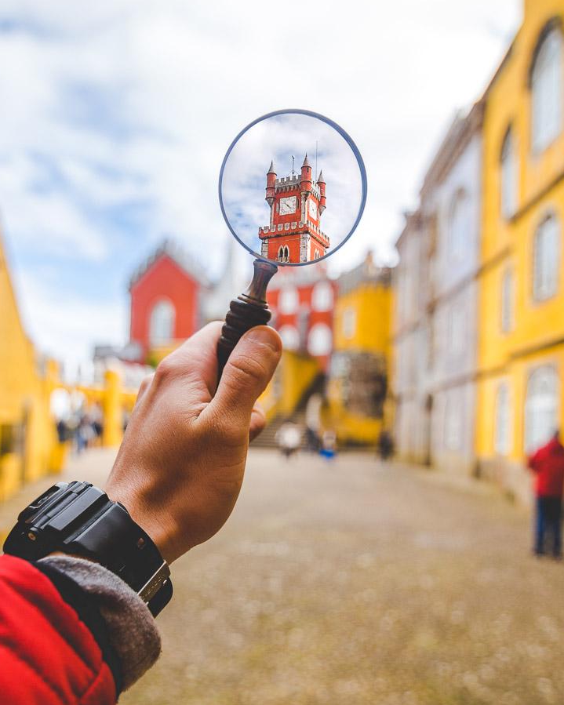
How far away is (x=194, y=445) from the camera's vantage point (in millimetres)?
975

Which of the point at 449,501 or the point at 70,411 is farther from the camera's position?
the point at 70,411

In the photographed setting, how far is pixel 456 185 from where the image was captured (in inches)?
800

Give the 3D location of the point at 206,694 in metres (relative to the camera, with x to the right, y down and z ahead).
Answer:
(-0.54, 2.47, 4.15)

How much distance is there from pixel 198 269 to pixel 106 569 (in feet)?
139

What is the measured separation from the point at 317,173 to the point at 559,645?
18.1ft

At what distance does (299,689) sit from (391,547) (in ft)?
15.7

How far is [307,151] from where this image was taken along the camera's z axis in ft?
3.62

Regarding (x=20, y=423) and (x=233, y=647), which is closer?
(x=233, y=647)

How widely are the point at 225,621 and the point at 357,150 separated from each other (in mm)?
5386

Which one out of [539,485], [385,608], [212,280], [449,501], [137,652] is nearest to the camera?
[137,652]

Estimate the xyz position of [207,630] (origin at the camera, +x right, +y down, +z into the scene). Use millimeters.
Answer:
(-686, 2564, 5321)

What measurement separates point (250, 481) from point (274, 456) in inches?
436

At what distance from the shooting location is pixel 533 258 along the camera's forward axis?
13366 mm

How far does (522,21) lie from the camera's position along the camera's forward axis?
1388cm

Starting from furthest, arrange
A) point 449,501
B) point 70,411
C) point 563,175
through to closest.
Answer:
1. point 70,411
2. point 449,501
3. point 563,175

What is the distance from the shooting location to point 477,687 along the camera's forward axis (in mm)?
4344

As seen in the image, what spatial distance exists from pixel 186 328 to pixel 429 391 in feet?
69.3

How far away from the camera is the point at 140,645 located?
862 mm

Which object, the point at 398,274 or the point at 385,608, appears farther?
the point at 398,274

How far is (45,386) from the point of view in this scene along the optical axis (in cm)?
1449

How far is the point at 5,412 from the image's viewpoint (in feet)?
36.8

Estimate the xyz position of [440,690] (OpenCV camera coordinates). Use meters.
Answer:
(1.17, 2.50, 4.27)
